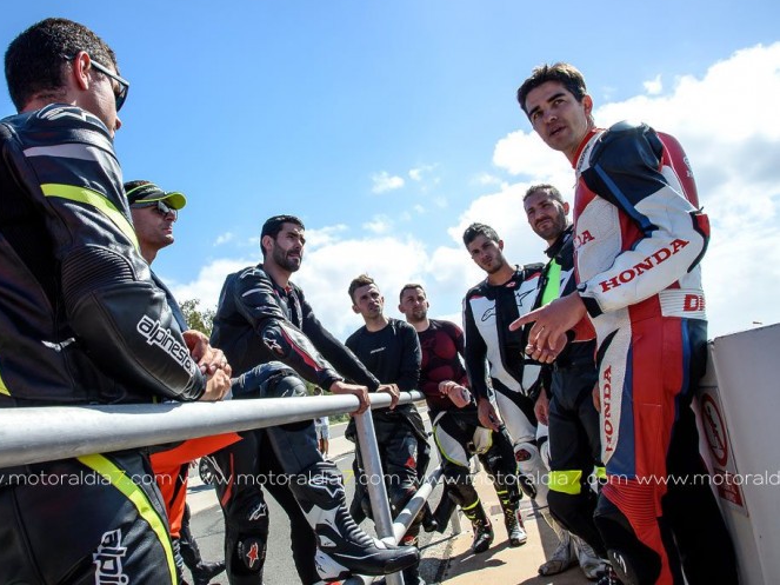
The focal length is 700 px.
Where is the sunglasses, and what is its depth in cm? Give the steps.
Location: (113, 75)
Opposite edges: (64, 55), (126, 95)
Span in pixels = √((126 - 64)² + (95 - 55)²) = 74 px
True span ≈ 14.0 cm
Distance from the camera = focal length × true span / span in pixels = 700 × 14.0 / 74 = 132.4 cm
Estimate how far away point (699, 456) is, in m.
1.32
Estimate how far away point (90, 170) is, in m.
0.98
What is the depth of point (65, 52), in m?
1.18
